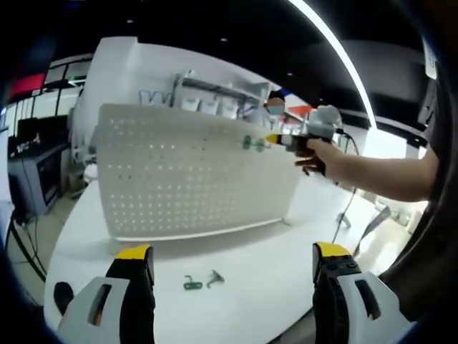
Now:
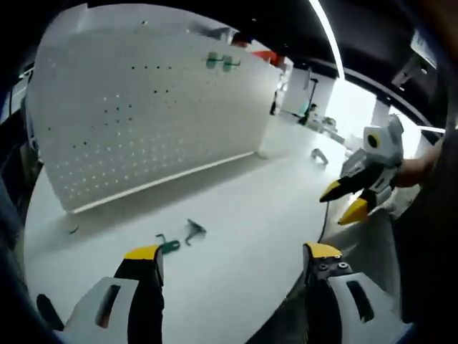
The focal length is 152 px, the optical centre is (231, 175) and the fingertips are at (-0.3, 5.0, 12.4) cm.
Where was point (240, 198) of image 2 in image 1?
[259, 259]
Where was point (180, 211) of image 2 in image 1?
[207, 262]
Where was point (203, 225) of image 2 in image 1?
[223, 276]
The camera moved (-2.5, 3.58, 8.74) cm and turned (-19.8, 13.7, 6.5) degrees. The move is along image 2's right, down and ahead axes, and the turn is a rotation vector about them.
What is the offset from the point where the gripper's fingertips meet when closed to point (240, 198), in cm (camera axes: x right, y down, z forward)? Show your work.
In image 1: (259, 259)
Lens distortion: too large to triangulate
Depth ≈ 38.6 cm
Right of the camera = (x − centre x) × depth / focal length = (240 − 231) × 38.6 / 152 = 2.3 cm
Down from the camera = (y − centre y) × depth / focal length = (198 − 175) × 38.6 / 152 = 5.8 cm
From the fingertips = (right, down, depth) − fingertips = (2.3, 5.8, 38.6) − (-0.3, 5.0, 12.4) = (2.6, 0.8, 26.2) cm
Between the fingers? no
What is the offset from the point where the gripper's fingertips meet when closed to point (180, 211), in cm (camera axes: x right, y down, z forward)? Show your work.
In image 1: (207, 262)
Lens distortion: too large to triangulate
Depth ≈ 31.2 cm
Right of the camera ≈ -11.0 cm
Down from the camera ≈ 7.8 cm
From the fingertips = (right, down, depth) − fingertips = (-11.0, 7.8, 31.2) − (-0.3, 5.0, 12.4) = (-10.7, 2.8, 18.8) cm
Between the fingers? no
